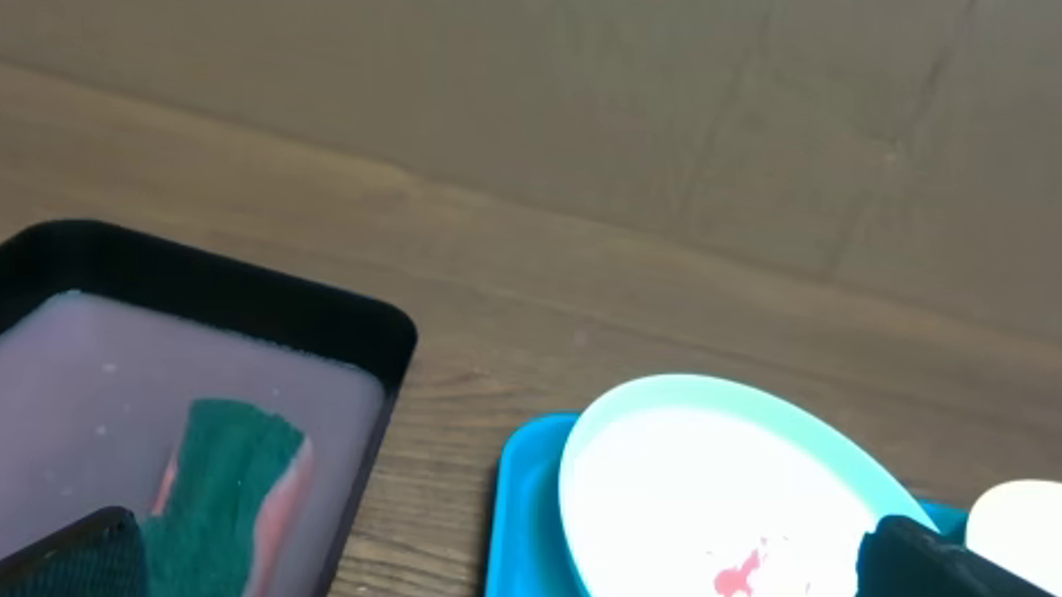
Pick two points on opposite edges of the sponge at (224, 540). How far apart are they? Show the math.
Actual size ≈ 4.3 cm
Opposite edges: (152, 514), (273, 559)
Size in pixels = √((273 − 152)² + (559 − 514)²) = 129 px
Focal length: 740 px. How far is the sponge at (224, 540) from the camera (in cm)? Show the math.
Distance = focal length × actual size / size in pixels = 740 × 4.3 / 129 = 24.7 cm
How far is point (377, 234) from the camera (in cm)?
50.4
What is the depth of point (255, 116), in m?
0.599
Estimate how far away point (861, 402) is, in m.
0.486
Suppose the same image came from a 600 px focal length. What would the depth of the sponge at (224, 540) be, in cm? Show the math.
Distance = focal length × actual size / size in pixels = 600 × 4.3 / 129 = 20.0 cm
